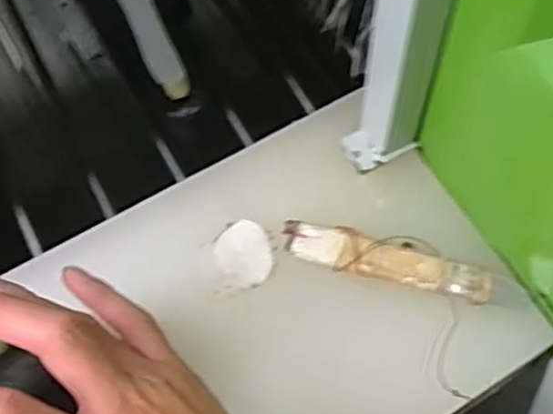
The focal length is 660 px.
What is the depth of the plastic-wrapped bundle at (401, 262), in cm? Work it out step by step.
Edges: (283, 233), (493, 284)
Physical size ≈ 15.0 cm
Size in pixels = sqrt((493 - 283)^2 + (284 - 233)^2) = 216 px
Distance from the camera = focal length * physical size / size in pixels = 660 * 15.0 / 216 = 45.8 cm
